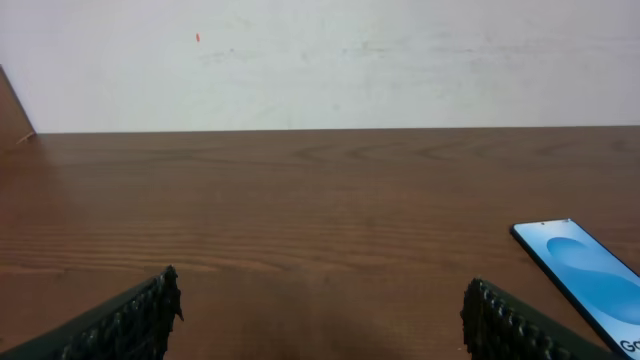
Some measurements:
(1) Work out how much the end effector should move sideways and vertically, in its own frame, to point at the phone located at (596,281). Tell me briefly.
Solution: Go 10 in right and 6 in down.
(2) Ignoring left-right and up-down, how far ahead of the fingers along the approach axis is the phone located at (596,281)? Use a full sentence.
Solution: Depth-wise, along the approach, the phone located at (596,281) lies in front of the fingers by 6 in.
